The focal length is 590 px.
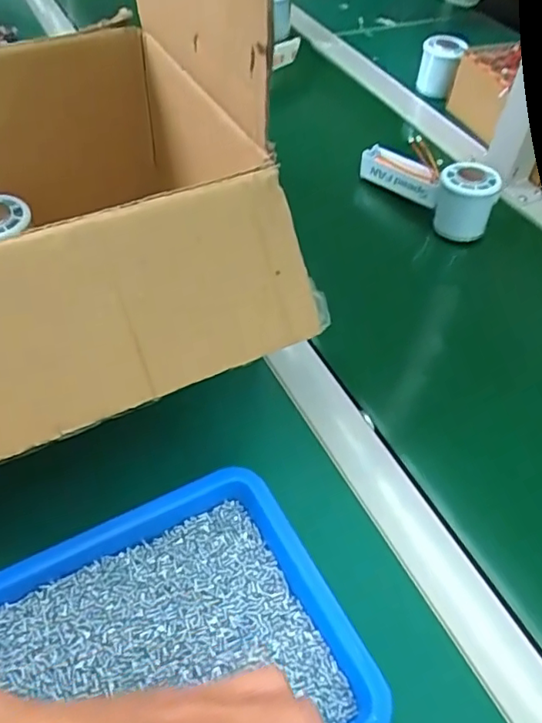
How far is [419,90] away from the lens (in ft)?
2.679

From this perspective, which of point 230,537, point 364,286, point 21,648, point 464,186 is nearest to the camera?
point 21,648

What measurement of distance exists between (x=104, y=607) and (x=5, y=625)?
54 millimetres

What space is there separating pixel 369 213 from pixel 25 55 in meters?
0.379

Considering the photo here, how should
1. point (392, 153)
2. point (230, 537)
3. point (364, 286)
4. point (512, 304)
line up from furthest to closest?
point (512, 304) > point (364, 286) > point (392, 153) > point (230, 537)

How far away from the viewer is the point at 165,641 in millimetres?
337

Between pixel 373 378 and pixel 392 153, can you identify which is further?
pixel 373 378

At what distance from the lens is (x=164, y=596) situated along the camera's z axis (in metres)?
0.354

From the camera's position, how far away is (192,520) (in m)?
0.384

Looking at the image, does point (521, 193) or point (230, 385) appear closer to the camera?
point (230, 385)

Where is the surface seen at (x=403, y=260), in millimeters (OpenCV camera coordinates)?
(161, -122, 720)

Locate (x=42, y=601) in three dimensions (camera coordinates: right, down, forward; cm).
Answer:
(-13.2, 13.9, 34.2)

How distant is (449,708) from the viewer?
44.5 cm

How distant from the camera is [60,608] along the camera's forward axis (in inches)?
13.41

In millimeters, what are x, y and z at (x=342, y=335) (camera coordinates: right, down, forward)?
(95, -35, 793)

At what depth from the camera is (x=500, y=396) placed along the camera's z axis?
35.68 inches

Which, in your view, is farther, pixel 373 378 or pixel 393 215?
pixel 373 378

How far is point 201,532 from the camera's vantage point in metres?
0.380

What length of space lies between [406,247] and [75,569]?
51.2 cm

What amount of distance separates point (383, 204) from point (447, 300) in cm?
20.4

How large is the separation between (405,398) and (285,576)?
1.994 feet

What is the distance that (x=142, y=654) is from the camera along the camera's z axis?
0.331 m

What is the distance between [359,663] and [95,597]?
157mm
